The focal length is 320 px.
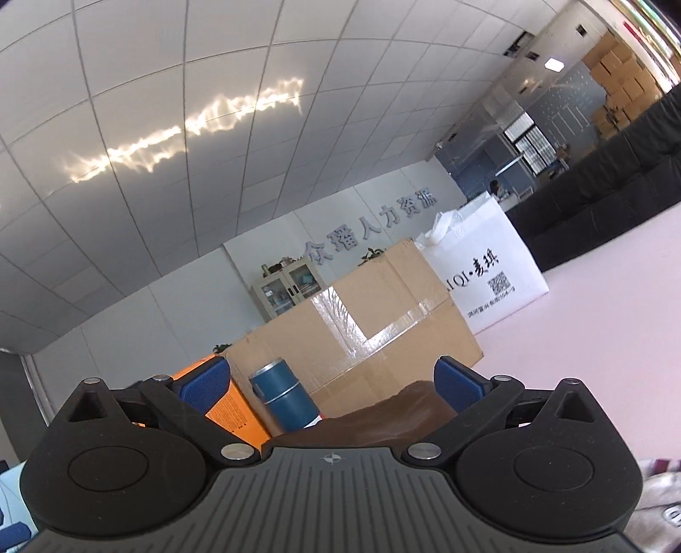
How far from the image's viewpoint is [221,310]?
4.02 m

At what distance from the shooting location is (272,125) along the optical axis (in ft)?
8.42

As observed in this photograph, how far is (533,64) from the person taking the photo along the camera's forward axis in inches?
142.38

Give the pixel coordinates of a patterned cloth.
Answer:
[656, 502]

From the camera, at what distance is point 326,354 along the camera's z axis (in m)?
0.53

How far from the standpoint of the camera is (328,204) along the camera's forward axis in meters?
4.86

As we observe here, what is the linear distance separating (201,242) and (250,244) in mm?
743

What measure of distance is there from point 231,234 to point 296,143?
1669mm

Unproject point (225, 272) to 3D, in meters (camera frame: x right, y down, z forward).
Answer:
(-1.424, -0.148, 4.172)

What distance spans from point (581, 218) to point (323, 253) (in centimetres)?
366.2

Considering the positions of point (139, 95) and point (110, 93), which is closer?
point (110, 93)

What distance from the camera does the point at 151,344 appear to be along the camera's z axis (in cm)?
358.7

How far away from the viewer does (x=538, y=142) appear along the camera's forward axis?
4.74 metres

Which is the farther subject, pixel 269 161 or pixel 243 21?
pixel 269 161

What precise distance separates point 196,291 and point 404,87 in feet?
11.92

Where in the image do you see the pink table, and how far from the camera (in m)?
[596, 340], 0.301 m

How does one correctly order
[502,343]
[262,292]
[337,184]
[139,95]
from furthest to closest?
1. [337,184]
2. [262,292]
3. [139,95]
4. [502,343]

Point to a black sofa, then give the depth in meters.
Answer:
(596, 192), 1.052 meters

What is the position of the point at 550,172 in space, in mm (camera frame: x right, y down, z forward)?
(4259, -2145, 4791)

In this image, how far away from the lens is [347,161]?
13.507 ft
